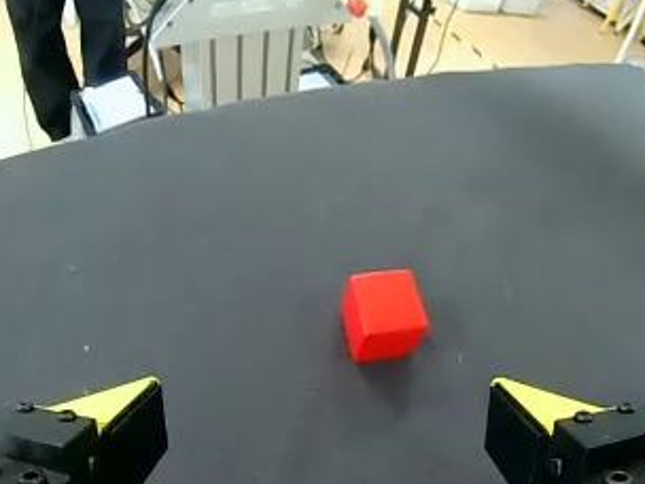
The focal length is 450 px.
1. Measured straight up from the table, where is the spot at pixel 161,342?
0.000 m
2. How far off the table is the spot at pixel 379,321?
0.028 m
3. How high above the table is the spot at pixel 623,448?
0.127 m
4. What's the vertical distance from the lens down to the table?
0.191 m
